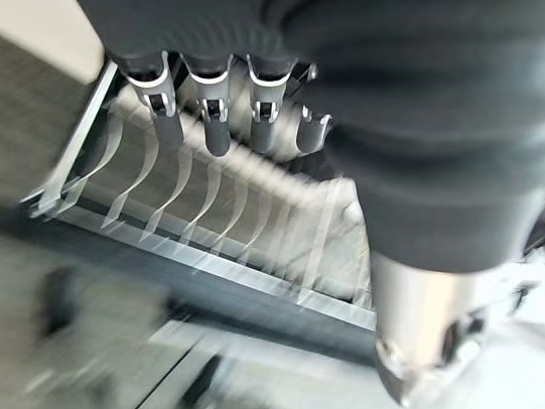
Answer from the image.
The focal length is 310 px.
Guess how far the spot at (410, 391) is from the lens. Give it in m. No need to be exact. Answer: 0.11 m, roughly.
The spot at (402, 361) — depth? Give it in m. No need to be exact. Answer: It's 0.11 m away.
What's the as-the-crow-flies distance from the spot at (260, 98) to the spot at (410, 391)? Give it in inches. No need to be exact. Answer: Approximately 5 in.
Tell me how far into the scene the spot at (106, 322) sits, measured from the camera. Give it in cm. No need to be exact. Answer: Approximately 69 cm.
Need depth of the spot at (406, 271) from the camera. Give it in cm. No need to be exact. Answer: Somewhere near 8 cm.
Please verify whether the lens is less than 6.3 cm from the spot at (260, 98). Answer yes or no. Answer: No
